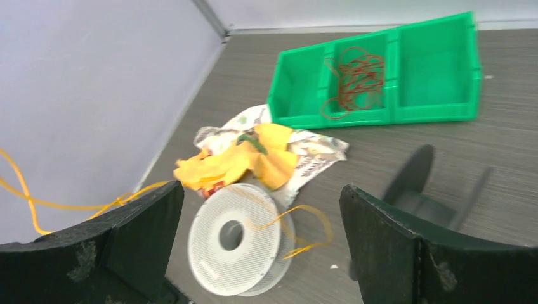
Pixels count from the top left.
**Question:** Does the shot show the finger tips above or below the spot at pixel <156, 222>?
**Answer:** Above

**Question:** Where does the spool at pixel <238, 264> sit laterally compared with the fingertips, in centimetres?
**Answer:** Left 4.4 centimetres

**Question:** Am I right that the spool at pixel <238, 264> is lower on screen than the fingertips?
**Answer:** Yes

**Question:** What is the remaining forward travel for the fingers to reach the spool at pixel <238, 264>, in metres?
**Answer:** 0.075 metres

